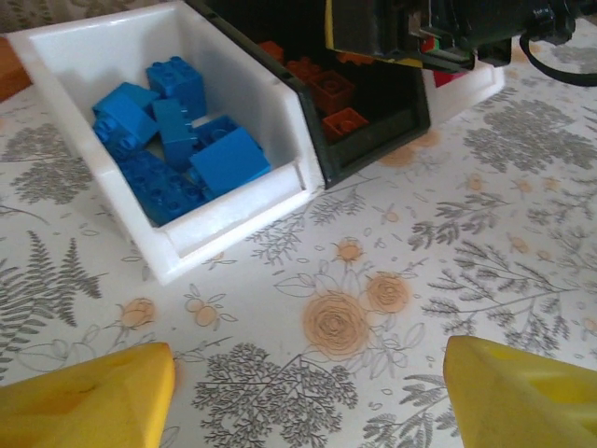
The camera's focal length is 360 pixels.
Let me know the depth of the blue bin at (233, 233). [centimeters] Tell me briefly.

Around 21.2 cm.

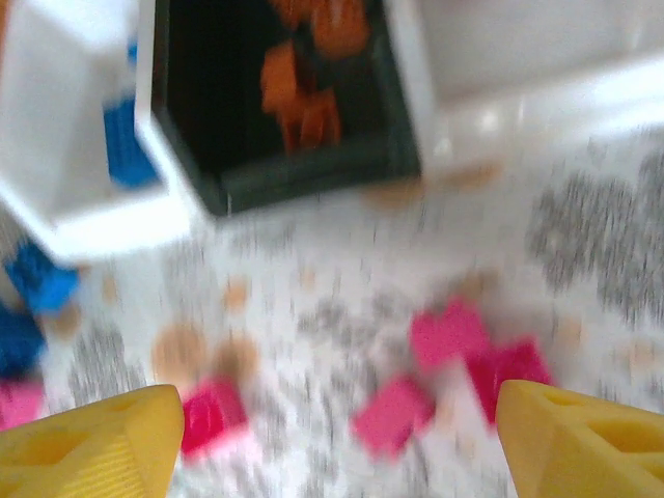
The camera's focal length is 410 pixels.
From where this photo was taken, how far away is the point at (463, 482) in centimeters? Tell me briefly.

That's 18.6 cm.

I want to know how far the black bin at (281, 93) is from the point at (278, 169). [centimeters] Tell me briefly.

About 5.1 cm, straight-line.

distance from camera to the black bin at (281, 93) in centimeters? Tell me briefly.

That's 22.9 cm.

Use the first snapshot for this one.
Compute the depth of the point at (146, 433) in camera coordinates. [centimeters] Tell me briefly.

8.1 cm from the camera.

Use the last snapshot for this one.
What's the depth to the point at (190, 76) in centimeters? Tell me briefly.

21.8 cm or so.

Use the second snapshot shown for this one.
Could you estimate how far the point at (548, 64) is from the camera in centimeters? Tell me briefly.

21.5 cm from the camera.

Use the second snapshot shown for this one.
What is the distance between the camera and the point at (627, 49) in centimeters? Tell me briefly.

Roughly 20.1 cm from the viewpoint.

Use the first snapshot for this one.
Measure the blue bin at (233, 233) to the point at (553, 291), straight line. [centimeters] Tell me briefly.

It's about 22.5 cm.

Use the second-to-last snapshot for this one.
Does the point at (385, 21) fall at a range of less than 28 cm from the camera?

yes

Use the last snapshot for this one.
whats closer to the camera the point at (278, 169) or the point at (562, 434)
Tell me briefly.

Should be the point at (562, 434).

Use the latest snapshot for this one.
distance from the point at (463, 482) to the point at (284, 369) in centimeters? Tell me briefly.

I'd say 10.5 cm.

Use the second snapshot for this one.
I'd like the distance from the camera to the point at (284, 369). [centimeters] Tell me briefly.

The depth is 22.8 cm.

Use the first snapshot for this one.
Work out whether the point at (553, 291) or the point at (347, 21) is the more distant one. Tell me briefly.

The point at (553, 291), I'd say.

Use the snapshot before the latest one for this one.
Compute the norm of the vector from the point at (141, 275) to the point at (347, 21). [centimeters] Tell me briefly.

About 19.7 cm apart.

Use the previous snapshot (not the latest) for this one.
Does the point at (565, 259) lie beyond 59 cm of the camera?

no

